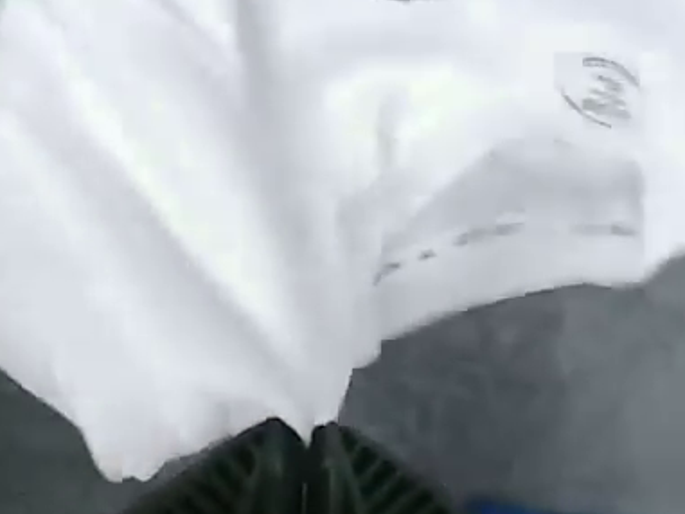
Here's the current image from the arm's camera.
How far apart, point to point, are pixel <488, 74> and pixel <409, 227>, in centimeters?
5.4 centimeters
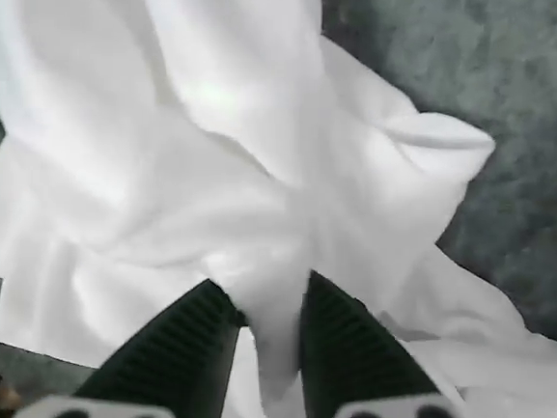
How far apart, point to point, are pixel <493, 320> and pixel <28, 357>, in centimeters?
20.8 centimeters
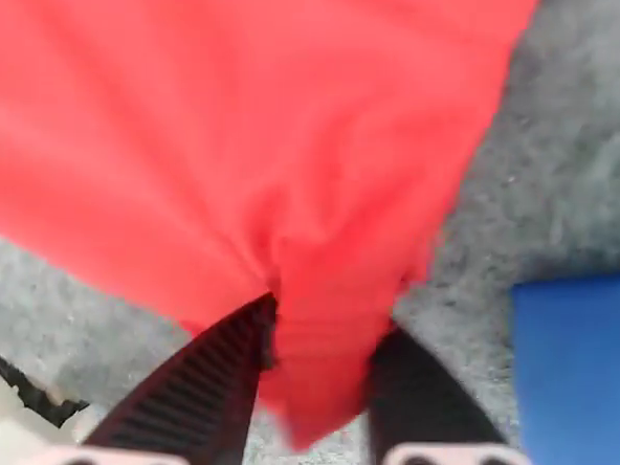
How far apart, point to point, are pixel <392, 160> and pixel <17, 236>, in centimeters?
12.0 centimeters
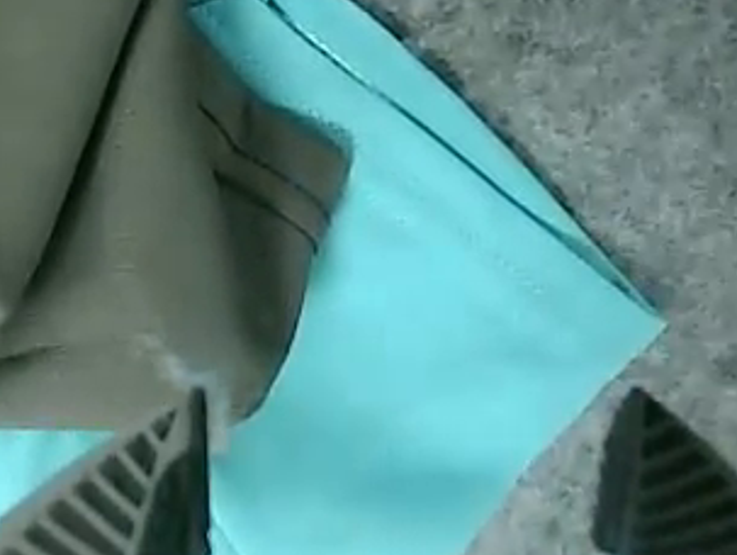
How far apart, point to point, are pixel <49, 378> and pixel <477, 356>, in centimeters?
8.5 centimeters
